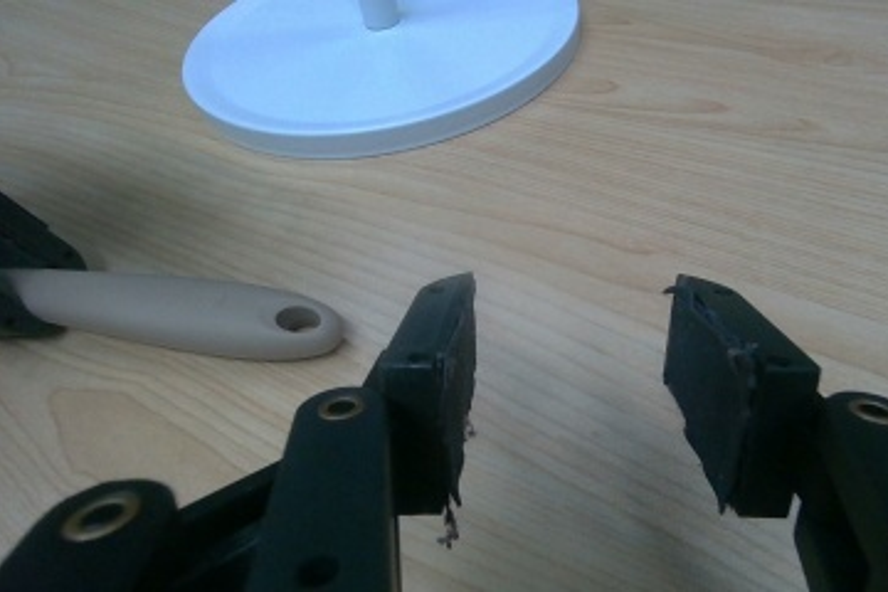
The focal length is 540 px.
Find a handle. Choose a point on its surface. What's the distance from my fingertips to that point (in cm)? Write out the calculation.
Where the fingertips would meet: at (562, 326), depth ≈ 11.2 cm
Handle: at (213, 316), depth ≈ 16.0 cm
Ahead = object depth − fingertip depth = 16.0 − 11.2 = 4.8 cm
Right of the fingertips ≈ -10.1 cm
Down from the fingertips ≈ 0.0 cm
Distance = √(ahead² + right² + down²) = √(4.8² + (-10.1)² + 0.0²) = 11.2 cm
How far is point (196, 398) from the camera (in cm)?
16.1
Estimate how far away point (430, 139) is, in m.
0.23
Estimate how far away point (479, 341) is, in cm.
16.6
